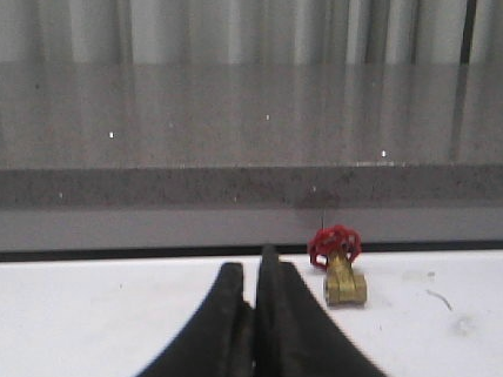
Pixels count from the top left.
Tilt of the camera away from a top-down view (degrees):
70
